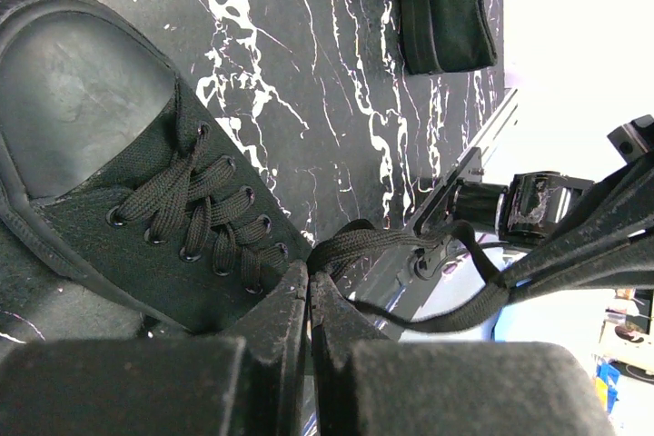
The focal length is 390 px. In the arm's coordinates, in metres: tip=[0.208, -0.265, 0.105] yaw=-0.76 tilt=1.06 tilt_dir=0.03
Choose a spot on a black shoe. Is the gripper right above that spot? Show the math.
Black shoe: pixel (115, 177)
Where the gripper would land: (244, 252)
Error right in the picture: about -0.044 m
Error up in the picture: about 0.035 m
Picture right, in the arm's axes = (cos(yaw), sin(yaw)) = (cos(-0.76), sin(-0.76)) = (0.725, -0.689)
Picture up, in the arm's axes = (-sin(yaw), cos(yaw)) = (0.689, 0.725)
Move = error right * picture right + error up * picture up = -0.044 * (0.725, -0.689) + 0.035 * (0.689, 0.725) = (-0.008, 0.056) m
Goal = tip + move = (0.208, -0.265) + (-0.008, 0.056) = (0.200, -0.209) m
Distance to move = sqrt((-0.008)^2 + 0.056^2) = 0.057 m
Lined up (within 0.02 m)? 0.057 >= 0.02, so no
